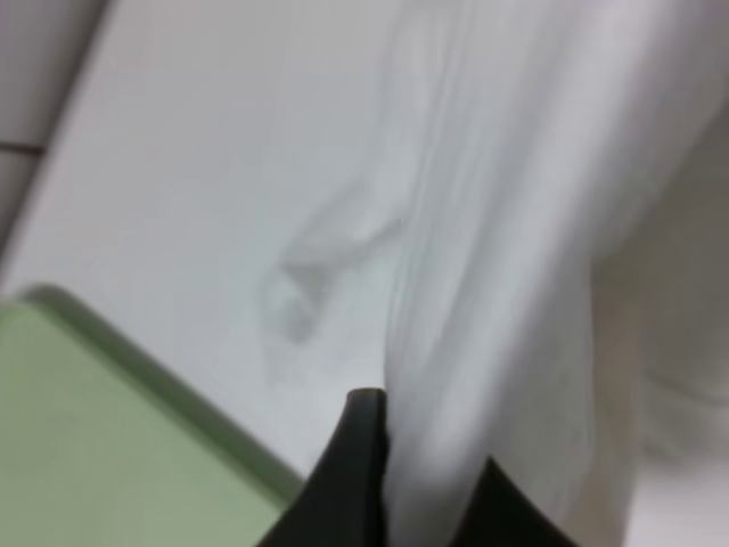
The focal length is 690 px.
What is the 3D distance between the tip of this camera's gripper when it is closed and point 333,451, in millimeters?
26

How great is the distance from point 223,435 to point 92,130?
5.65 inches

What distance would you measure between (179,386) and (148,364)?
0.019 metres

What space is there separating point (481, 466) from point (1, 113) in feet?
0.919

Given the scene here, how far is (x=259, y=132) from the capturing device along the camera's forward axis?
0.264 m

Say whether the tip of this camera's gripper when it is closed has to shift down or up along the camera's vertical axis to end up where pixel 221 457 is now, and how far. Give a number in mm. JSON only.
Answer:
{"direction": "down", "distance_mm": 39}

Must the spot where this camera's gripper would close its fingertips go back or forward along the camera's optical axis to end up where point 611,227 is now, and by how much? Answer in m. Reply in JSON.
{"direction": "forward", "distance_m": 0.078}

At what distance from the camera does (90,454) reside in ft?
0.961

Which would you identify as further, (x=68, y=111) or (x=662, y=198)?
(x=68, y=111)

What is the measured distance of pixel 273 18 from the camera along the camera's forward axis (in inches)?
10.26

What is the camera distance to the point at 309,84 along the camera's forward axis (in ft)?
0.835

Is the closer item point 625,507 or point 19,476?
point 625,507

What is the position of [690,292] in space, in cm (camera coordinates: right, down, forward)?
(9.4, 0.4, 20.5)

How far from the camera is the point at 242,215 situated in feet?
0.877

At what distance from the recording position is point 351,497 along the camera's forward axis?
8.9cm

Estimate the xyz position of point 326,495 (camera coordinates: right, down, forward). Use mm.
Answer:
(-6, 28, 89)

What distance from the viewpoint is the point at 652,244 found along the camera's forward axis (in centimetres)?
20.4

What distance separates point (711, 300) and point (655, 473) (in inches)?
2.24

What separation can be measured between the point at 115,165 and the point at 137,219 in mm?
26

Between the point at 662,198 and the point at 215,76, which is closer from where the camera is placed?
the point at 662,198

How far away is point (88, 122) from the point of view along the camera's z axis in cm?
30.1

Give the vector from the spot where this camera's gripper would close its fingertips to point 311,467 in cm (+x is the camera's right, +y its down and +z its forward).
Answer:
(-2.5, 4.0, 13.4)

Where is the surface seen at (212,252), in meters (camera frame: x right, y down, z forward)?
(-0.063, -0.010, 0.273)

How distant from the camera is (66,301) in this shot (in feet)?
1.018

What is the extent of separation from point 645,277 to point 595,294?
0.60 inches
